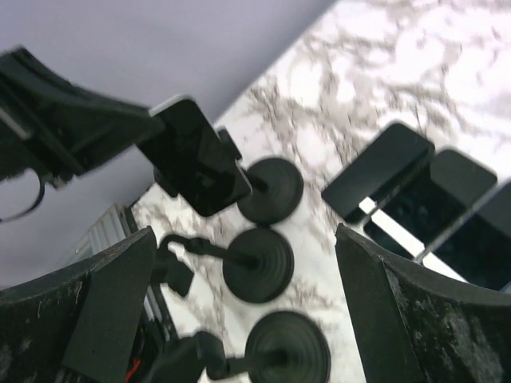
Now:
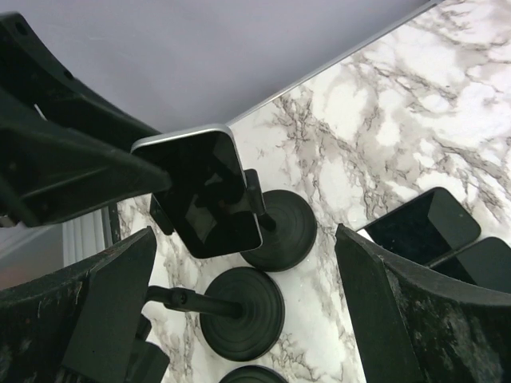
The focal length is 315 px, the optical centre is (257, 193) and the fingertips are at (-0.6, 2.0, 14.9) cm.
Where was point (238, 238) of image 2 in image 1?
[231, 191]
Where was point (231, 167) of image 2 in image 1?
[205, 129]
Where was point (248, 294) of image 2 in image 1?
[259, 247]
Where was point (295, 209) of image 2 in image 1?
[281, 169]
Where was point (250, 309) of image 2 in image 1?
[262, 258]
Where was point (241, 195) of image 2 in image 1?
[222, 152]
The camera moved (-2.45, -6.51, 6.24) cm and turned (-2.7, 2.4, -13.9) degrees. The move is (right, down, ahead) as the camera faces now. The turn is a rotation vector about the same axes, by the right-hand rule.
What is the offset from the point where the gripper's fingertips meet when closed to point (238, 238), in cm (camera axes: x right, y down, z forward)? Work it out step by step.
Match in image 1: (231, 191)
Lens distortion: small
With the camera's turn undone = (231, 191) rotated by (2.7, -2.4, 13.9) degrees = (221, 168)
Disparity in y = 168 − 238 = -70 px
Pixels from centre = 168 − 193 = -25 px
Depth = (focal length × move down − pixels from centre × move ahead) ÷ disparity = (315 × (-6.51) − (-25) × 6.24) ÷ (-70) = (-2050.65 − (-156)) ÷ (-70) = -1894.65 ÷ (-70) = 27.1 cm
Right of the camera = (x − centre x) × depth ÷ focal length = (238 − 257) × 27.1 ÷ 315 = -1.6 cm
Down from the camera = (y − centre y) × depth ÷ focal length = (238 − 193) × 27.1 ÷ 315 = 3.9 cm
From the fingertips = (right, down, depth) − fingertips = (-1.6, 3.9, 27.1) − (-0.6, 2.0, 14.9) = (-1.0, 1.9, 12.2) cm
Between the fingers? no
